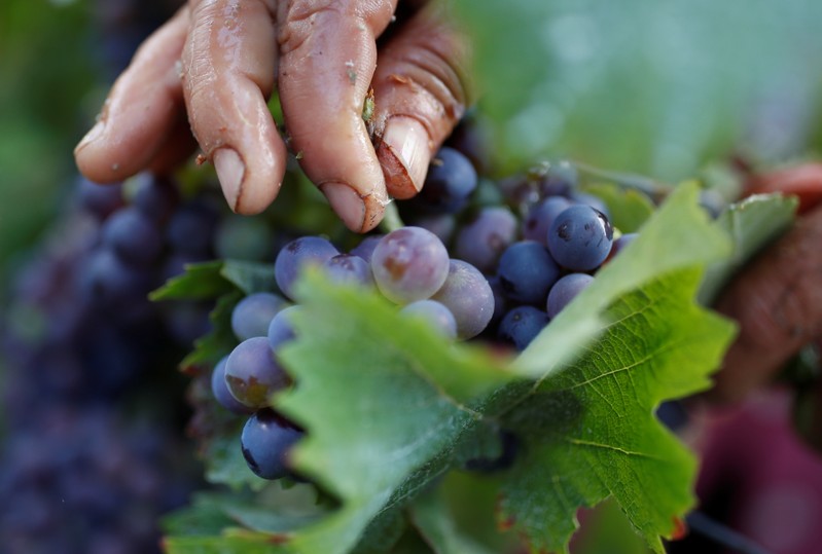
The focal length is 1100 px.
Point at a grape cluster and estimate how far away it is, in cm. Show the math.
Location: (430, 280)
Endpoints: (211, 388), (594, 196)
Apparent size = sqrt((594 - 211)**2 + (388 - 196)**2) = 428 px
Real size ~ 8.7 cm
Depth = focal length * real size / apparent size = 1100 * 8.7 / 428 = 22.4 cm
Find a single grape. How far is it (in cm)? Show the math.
Location: (466, 298)
Endpoints: (457, 260), (475, 335)
Apparent size = sqrt((475 - 457)**2 + (335 - 260)**2) = 77 px
Real size ~ 1.5 cm
Depth = focal length * real size / apparent size = 1100 * 1.5 / 77 = 21.4 cm
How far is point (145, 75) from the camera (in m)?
0.25
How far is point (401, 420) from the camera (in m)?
0.19
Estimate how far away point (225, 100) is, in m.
0.22
